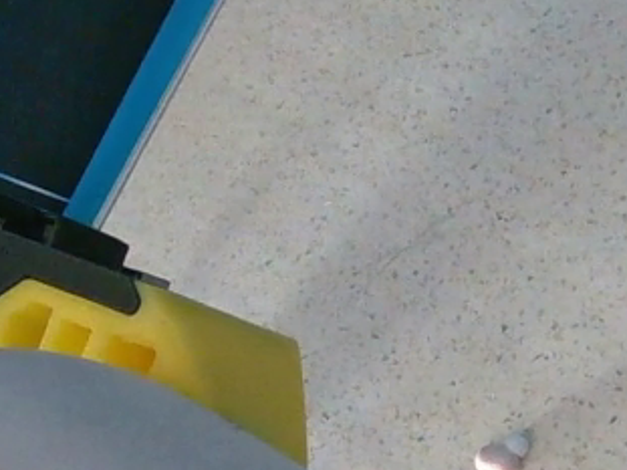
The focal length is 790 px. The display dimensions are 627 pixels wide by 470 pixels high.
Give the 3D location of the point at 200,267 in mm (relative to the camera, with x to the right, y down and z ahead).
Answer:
(-85, 25, 588)

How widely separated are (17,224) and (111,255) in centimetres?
2.2

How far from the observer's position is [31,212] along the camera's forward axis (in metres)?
0.173

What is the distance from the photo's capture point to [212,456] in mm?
87

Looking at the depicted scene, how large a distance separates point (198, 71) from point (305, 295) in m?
0.249

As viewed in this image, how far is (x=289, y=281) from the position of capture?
20.66 inches

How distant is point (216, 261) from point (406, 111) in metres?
0.177

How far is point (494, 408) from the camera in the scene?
1.319 feet

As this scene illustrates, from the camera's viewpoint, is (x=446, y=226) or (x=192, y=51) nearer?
(x=446, y=226)

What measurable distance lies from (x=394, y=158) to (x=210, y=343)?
0.386 m

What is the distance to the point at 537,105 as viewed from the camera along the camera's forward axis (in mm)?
443

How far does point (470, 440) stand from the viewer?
405mm

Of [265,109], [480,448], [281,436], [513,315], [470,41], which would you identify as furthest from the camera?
[265,109]

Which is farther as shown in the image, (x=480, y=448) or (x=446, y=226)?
(x=446, y=226)

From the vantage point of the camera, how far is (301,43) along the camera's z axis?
58.9 centimetres

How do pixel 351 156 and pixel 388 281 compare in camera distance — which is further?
pixel 351 156

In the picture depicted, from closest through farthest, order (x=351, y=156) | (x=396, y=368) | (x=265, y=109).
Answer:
(x=396, y=368), (x=351, y=156), (x=265, y=109)

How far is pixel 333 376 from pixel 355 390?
0.020 meters

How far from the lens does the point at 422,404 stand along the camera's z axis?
430 mm

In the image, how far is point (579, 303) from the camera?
39.1cm

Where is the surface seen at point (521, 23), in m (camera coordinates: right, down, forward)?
(0.117, -0.119, 0.467)

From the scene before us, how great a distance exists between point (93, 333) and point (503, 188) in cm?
34.7

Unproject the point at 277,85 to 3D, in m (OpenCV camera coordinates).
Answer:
(-0.028, -0.109, 0.594)
